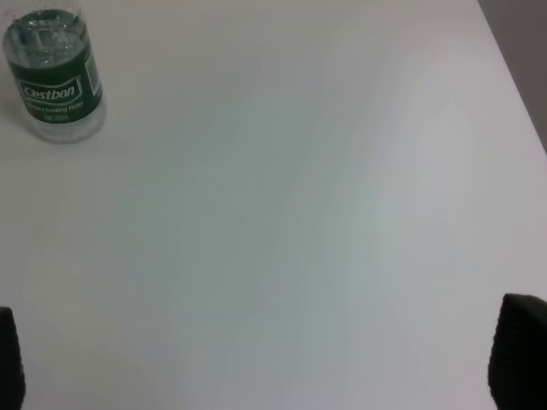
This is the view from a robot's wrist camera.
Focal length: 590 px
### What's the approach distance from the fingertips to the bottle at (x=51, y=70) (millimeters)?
290 mm

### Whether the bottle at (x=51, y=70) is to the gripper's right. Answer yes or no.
no

